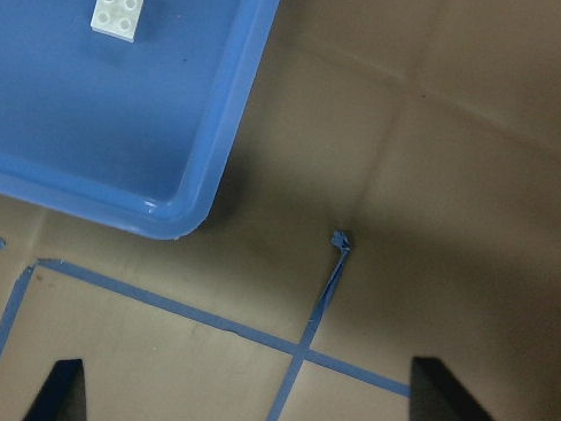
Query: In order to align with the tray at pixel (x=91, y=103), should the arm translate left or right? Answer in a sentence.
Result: Relative to my fingers, the tray at pixel (x=91, y=103) is on my left.
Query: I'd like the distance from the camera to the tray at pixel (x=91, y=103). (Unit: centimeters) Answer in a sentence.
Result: From the viewpoint of this photo, the tray at pixel (x=91, y=103) is 41.9 centimetres away.
